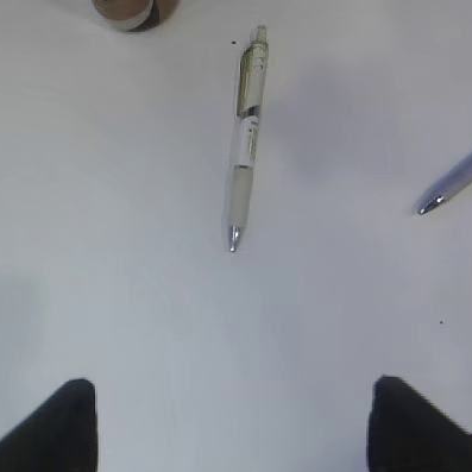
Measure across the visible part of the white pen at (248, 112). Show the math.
Physical size ≈ 15.0 cm
Endpoints: (233, 251), (258, 27)
Size in pixels = sqrt((258 - 233)^2 + (251 - 27)^2) = 225 px
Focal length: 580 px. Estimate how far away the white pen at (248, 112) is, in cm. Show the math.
Depth = focal length * physical size / size in pixels = 580 * 15.0 / 225 = 38.7 cm
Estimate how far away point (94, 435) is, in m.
0.118
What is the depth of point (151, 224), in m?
0.376
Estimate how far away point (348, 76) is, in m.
0.384
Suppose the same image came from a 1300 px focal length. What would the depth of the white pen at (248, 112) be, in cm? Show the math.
Depth = focal length * physical size / size in pixels = 1300 * 15.0 / 225 = 86.7 cm
